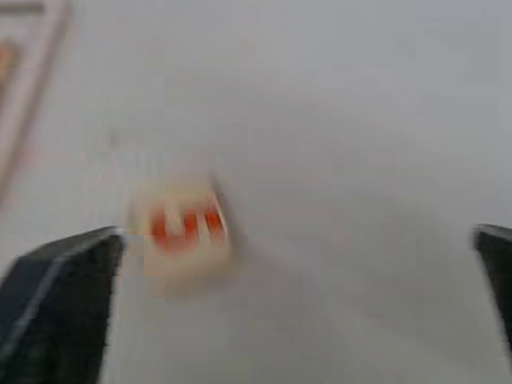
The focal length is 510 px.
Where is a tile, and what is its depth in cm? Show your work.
Pixel: (179, 226)
Opposite edges: (142, 244), (224, 222)
Apparent span = sqrt((224 - 142)**2 + (244 - 222)**2) = 85 px
Actual span ~ 2.5 cm
Distance from the camera = focal length * actual span / apparent span = 510 * 2.5 / 85 = 15.0 cm
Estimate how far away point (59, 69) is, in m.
0.207
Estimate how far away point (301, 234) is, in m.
0.152
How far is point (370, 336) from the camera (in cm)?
12.6
